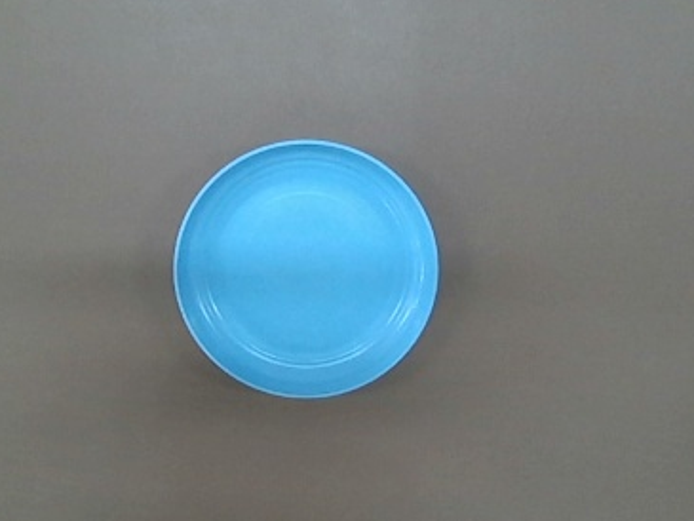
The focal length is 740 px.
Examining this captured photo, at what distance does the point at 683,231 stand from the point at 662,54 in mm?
135

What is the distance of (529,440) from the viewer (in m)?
0.614

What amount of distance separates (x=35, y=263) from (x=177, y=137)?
0.490ft

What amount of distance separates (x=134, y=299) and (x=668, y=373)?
43.1 centimetres

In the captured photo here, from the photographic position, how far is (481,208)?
1.886ft

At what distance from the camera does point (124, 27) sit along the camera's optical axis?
0.529 meters

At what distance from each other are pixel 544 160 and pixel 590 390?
19.1 centimetres

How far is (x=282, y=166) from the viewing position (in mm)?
548

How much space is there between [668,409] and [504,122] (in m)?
0.272

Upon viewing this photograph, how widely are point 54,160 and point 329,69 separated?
0.717ft

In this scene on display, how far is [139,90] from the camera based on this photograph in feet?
1.765

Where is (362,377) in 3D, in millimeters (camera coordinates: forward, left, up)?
(573, -11, -90)

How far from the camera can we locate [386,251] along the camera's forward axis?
57.0 cm

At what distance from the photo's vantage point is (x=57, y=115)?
53.6 centimetres

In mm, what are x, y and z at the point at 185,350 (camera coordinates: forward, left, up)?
(578, 129, -72)

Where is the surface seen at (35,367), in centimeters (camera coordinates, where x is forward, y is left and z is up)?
(57.1, 25.1, -8.6)

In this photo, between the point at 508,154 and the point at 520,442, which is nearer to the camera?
the point at 508,154

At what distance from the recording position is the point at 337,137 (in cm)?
55.7

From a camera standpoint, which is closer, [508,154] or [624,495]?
[508,154]

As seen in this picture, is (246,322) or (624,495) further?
(624,495)

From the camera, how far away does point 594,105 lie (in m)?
0.566
